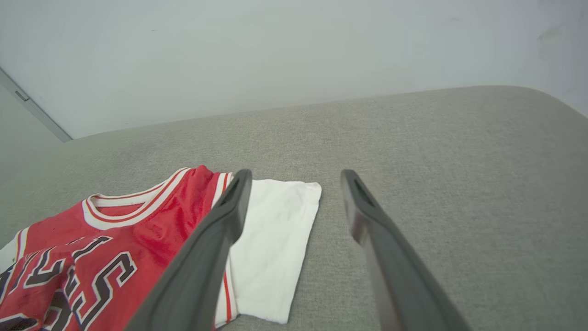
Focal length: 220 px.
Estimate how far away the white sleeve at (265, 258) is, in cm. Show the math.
Physical size ≈ 13.6 cm
Opposite edges: (250, 315), (287, 181)
Size in the image = √((287 − 250)² + (315 − 181)²) = 139 px
Distance = focal length × physical size ÷ size in the image = 220 × 13.6 ÷ 139 = 21.5 cm
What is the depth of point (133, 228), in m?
0.243
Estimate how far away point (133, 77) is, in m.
0.597
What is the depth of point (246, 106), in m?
0.617
